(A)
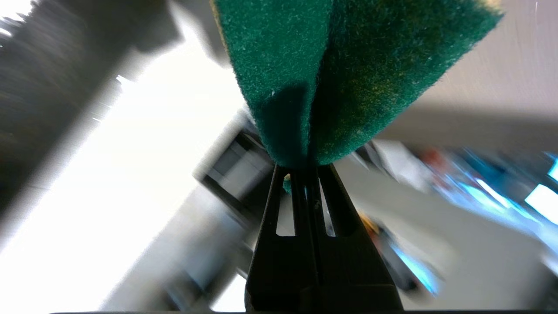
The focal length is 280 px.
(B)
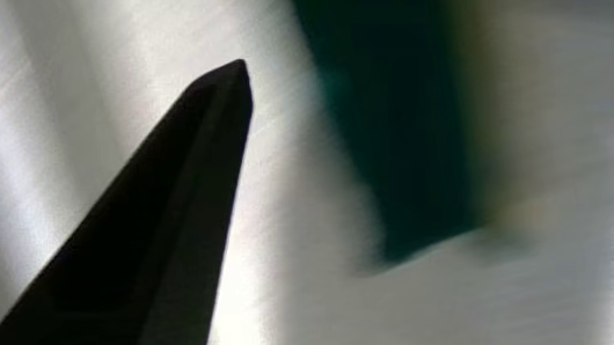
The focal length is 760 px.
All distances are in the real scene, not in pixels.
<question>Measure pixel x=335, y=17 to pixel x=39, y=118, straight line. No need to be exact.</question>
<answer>9 centimetres</answer>
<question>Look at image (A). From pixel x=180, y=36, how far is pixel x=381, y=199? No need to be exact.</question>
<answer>27 centimetres</answer>
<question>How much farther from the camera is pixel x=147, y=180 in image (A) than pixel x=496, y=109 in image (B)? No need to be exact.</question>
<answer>4 centimetres</answer>
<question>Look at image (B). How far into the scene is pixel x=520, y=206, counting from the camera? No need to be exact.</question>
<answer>22 centimetres</answer>
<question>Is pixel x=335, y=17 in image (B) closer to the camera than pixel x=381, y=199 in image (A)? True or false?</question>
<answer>true</answer>
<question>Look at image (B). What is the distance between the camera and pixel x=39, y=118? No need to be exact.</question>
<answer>23 centimetres</answer>
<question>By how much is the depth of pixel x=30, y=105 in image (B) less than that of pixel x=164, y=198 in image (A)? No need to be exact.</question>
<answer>4 centimetres</answer>
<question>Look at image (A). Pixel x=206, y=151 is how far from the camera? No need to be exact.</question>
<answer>27 centimetres</answer>
